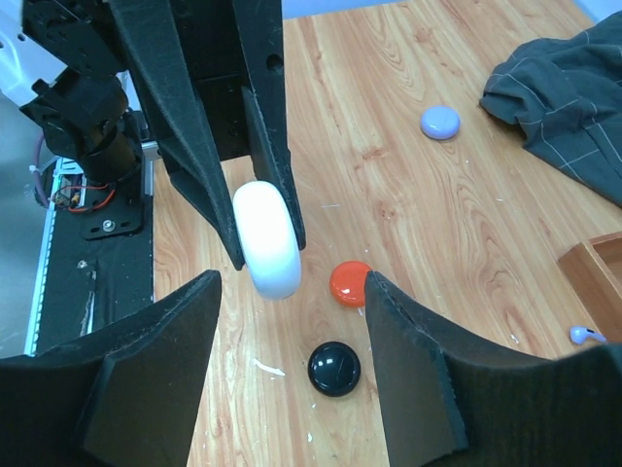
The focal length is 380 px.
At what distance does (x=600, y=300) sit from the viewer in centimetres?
35.9

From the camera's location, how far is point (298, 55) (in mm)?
591

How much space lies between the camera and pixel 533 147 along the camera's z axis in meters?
0.475

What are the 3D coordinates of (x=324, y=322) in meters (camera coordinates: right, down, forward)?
(0.016, 0.092, 0.383)

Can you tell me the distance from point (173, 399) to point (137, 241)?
1.231 ft

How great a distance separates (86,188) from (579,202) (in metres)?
0.597

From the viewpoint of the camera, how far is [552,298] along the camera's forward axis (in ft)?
1.266

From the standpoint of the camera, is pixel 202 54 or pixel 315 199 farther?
pixel 315 199

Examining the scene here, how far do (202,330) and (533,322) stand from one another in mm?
366

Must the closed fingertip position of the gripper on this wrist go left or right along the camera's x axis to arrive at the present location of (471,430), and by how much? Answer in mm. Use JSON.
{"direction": "right", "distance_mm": 33}

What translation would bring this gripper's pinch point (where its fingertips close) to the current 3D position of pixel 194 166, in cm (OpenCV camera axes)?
(-4.5, -4.9, 2.2)

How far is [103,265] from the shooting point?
0.420 meters

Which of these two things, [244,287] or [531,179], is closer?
[244,287]

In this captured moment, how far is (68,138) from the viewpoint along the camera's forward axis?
1.206ft

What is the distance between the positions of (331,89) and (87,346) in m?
0.535

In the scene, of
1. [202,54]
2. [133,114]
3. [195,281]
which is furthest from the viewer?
[133,114]

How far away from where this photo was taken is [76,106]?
1.161 feet

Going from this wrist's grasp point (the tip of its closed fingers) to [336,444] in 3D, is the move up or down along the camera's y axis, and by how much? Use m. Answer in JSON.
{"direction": "down", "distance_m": 0.167}

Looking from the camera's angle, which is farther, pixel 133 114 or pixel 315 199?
pixel 133 114

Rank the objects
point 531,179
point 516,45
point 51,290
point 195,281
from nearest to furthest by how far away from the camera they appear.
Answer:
point 195,281
point 51,290
point 531,179
point 516,45

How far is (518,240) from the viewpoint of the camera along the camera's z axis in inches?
16.51

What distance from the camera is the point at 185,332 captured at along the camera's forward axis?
0.346ft

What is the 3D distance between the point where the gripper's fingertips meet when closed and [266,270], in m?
0.012

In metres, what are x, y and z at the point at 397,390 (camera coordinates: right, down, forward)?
(0.023, 0.041, 0.097)

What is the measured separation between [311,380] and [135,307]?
20.0cm

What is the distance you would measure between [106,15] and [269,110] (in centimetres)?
16.2

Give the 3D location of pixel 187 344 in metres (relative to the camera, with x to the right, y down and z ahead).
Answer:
(-0.035, 0.032, 0.107)
